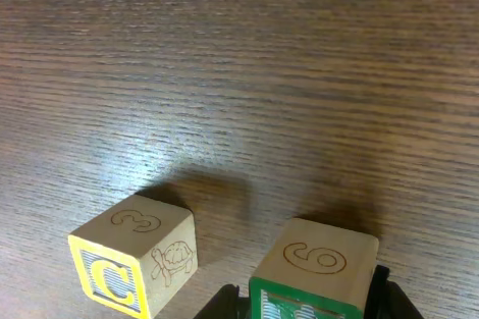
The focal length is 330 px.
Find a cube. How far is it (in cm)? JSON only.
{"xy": [134, 245], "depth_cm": 10.6}
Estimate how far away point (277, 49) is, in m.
0.089
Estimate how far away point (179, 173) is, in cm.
12.0
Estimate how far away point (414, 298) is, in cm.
10.8
